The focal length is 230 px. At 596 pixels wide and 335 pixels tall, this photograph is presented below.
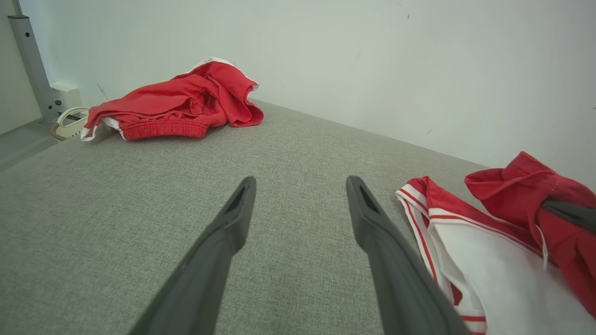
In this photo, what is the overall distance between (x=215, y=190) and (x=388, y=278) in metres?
0.199

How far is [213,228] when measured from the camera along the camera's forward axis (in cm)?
7.7

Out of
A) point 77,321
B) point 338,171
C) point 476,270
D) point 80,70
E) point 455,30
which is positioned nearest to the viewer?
point 77,321

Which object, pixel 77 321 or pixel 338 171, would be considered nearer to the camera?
pixel 77 321

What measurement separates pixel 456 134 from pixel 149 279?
2.385 feet

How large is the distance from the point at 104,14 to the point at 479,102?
103.4cm

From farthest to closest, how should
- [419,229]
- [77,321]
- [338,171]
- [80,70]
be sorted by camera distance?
[80,70] > [338,171] > [419,229] > [77,321]

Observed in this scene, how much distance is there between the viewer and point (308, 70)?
1.953 ft

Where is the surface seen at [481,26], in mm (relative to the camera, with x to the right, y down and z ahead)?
(423, -305, 494)

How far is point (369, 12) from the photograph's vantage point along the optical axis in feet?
1.695

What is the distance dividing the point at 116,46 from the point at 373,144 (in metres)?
0.757

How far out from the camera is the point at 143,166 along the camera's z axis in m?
0.239

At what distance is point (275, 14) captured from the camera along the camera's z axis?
0.547 m

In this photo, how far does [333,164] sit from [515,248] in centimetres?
20.3

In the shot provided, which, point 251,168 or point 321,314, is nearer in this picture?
point 321,314

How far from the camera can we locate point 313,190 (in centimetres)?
25.4

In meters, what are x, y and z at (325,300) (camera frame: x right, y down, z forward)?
(0.022, 0.106, 0.169)

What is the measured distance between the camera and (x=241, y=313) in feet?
0.509

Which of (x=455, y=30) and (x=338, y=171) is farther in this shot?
(x=455, y=30)

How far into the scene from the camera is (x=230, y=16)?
56.2cm

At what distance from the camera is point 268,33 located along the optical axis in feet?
1.866

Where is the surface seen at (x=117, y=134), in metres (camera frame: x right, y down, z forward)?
(-0.224, -0.032, 0.280)

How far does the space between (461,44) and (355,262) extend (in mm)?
588
